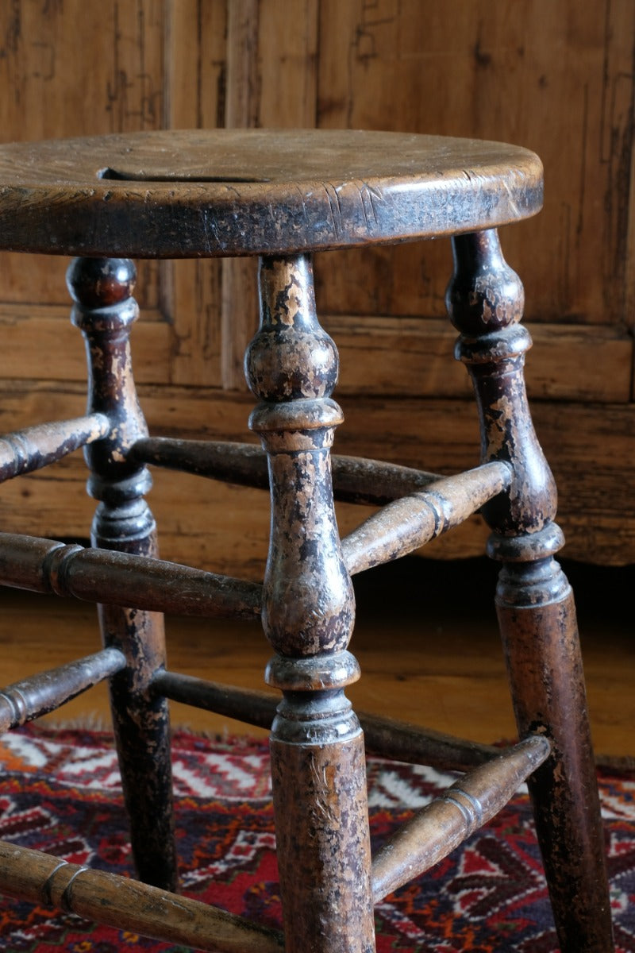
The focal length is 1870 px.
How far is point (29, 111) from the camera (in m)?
1.663
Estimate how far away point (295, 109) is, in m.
1.610
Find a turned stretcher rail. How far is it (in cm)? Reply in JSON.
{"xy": [372, 724], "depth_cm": 123.0}
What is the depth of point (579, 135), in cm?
157.8
